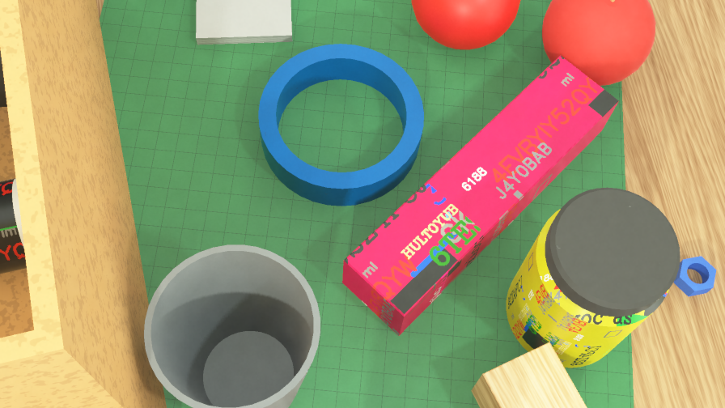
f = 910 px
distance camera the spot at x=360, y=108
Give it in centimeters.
About 55.7 cm from the camera.
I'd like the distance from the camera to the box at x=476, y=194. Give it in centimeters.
The box at x=476, y=194 sits about 49.5 cm away.
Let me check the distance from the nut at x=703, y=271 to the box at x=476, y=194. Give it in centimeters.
About 14.1 cm.
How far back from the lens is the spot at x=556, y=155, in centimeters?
Approximately 50.7 cm.
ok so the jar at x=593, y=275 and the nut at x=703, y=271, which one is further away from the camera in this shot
The nut is deeper.
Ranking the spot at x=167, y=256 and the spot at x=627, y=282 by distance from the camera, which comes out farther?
the spot at x=167, y=256
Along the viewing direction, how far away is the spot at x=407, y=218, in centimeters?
Roughly 48.8 cm from the viewpoint.
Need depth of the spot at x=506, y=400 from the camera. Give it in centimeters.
Approximately 44.8 cm.
